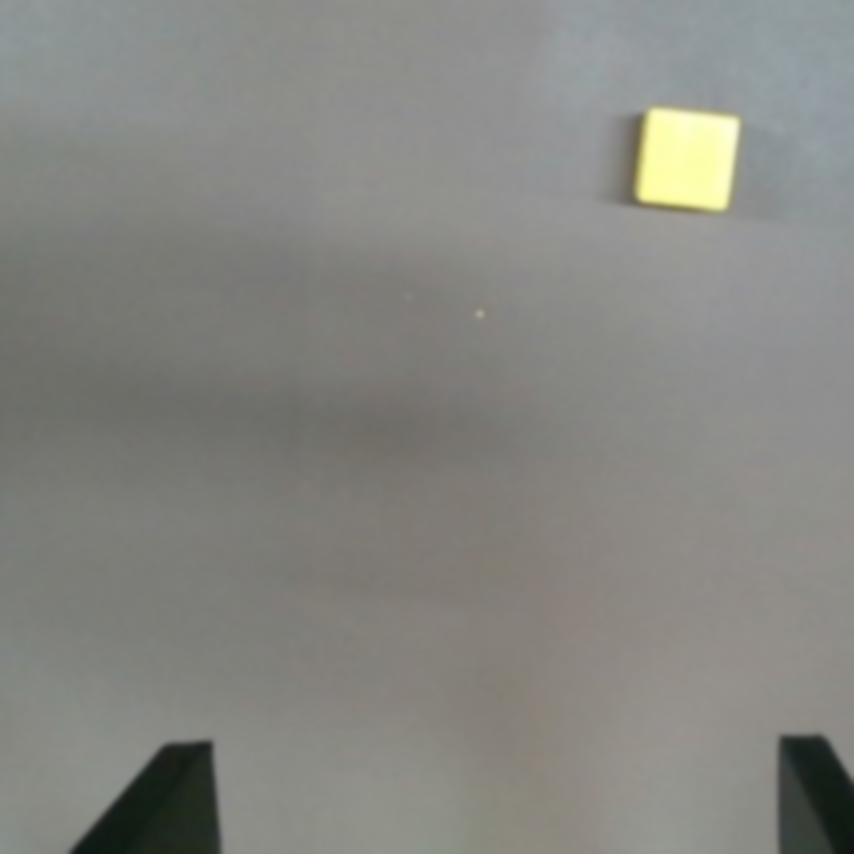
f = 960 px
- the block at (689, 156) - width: 0.053 meters
